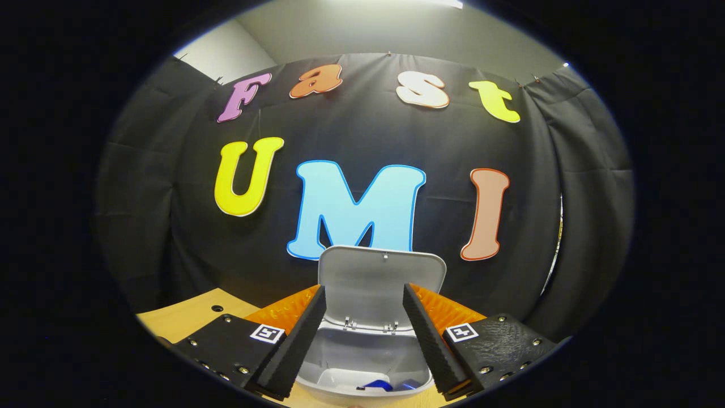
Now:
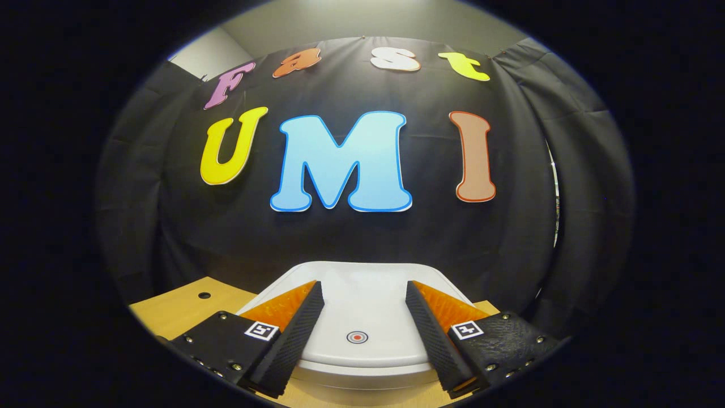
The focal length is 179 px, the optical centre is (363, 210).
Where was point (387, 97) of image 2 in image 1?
[410, 145]
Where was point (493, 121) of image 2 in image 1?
[513, 174]
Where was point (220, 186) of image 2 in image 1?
[236, 217]
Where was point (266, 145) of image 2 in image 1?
[282, 185]
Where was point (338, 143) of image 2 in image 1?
[356, 199]
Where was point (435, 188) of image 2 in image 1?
[442, 248]
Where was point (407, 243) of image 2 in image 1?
hidden
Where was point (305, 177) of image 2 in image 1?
[320, 230]
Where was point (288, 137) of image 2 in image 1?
[304, 184]
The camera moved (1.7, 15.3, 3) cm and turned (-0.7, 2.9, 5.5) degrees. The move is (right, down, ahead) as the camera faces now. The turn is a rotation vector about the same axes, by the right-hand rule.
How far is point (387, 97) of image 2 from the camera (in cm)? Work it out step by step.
Match in image 1: (410, 145)
Lens distortion: too large to triangulate
Depth by eye ≈ 42.2 cm
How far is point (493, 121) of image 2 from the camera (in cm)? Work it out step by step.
Match in image 1: (513, 174)
Lens distortion: too large to triangulate
Depth by eye ≈ 40.5 cm
